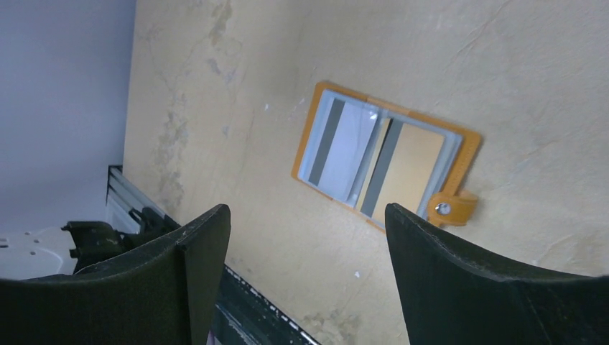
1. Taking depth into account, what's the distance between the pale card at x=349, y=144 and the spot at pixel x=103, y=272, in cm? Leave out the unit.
23.6
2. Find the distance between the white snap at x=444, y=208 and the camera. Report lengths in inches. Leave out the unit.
8.6
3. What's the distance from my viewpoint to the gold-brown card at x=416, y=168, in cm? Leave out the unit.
24.3
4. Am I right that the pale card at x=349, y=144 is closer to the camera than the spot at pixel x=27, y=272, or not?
yes
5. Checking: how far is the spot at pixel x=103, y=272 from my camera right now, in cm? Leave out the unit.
6.9
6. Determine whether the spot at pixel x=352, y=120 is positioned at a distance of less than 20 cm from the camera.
no
